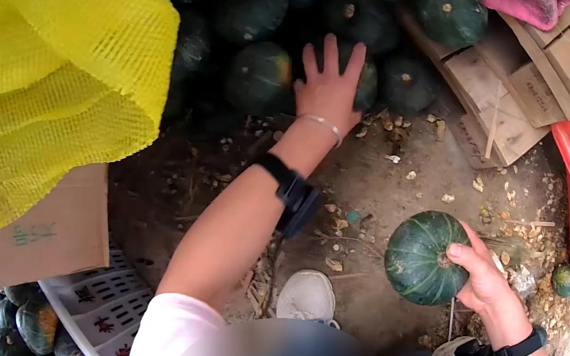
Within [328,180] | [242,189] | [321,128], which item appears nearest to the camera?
[242,189]

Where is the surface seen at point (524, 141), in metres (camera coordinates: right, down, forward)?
(0.355, -0.057, 0.314)

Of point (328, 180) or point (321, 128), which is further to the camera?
point (328, 180)

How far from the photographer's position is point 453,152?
17.94 inches

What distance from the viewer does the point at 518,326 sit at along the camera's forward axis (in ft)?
0.704

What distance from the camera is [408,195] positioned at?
0.472 m

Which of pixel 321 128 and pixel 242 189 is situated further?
pixel 321 128

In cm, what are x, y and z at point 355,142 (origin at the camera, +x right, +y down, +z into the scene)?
(12.2, -6.2, 48.6)

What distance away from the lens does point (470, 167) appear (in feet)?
1.471

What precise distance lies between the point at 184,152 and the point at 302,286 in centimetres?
33.2

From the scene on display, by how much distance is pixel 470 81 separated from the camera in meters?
0.336

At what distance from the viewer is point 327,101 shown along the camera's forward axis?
1.107ft

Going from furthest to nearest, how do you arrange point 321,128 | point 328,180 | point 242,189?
point 328,180, point 321,128, point 242,189

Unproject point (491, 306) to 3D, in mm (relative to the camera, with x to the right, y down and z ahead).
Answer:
(241, 159, 250)

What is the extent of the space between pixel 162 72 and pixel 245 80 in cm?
19.4

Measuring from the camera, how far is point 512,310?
22.6cm

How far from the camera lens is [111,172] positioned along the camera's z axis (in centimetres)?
50.9

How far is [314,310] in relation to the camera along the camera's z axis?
17.70 inches

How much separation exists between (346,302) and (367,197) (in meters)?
0.202

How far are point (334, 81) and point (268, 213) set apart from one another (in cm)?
18.2

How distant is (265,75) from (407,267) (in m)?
0.292

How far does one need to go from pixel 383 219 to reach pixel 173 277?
1.210 ft
